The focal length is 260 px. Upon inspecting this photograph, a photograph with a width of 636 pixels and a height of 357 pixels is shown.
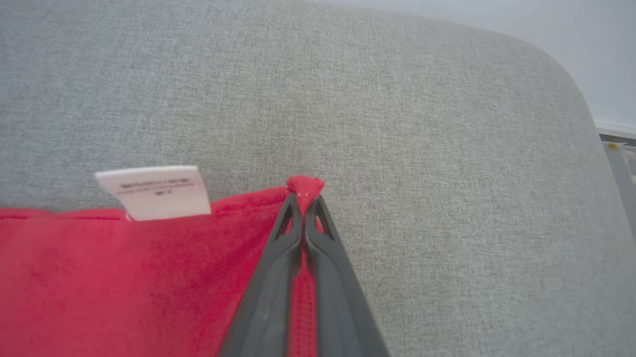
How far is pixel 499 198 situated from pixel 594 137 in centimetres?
13.9

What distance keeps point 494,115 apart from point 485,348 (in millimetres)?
151

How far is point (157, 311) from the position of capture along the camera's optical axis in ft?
0.36

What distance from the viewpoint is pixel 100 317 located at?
0.344 ft

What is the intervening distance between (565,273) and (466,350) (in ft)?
0.29

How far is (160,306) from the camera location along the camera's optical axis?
4.40 inches

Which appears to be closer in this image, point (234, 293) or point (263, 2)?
point (234, 293)

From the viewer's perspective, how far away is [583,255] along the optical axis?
0.16m

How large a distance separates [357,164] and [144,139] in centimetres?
11.1

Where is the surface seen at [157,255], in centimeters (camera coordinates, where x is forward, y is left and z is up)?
(11.8, 7.4, -3.6)

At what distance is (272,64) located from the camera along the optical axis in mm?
162

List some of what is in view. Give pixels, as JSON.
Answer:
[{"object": "care label", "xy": [154, 192]}]

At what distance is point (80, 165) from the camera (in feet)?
0.39

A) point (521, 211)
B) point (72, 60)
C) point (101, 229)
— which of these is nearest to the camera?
point (101, 229)

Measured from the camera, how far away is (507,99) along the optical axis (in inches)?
7.86

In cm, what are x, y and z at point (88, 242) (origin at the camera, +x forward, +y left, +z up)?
(11.3, 10.4, -2.9)

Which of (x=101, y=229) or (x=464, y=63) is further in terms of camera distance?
(x=464, y=63)

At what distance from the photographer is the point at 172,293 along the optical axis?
0.11 metres
